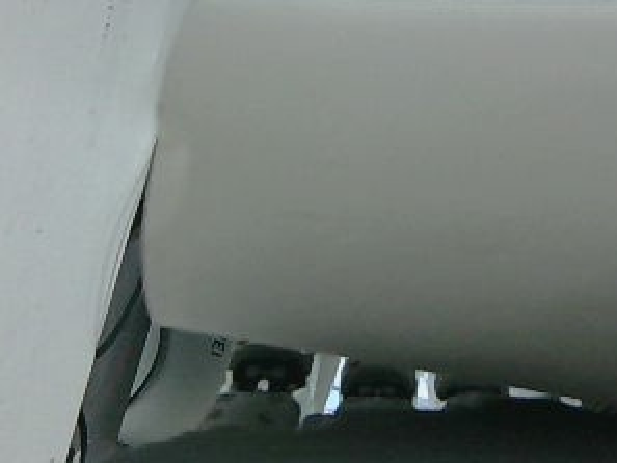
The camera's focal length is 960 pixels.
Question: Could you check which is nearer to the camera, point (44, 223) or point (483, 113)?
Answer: Point (483, 113)

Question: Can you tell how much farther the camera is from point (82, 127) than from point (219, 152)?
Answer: Approx. 10.5 in

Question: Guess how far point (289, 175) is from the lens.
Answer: Approx. 4.6 in

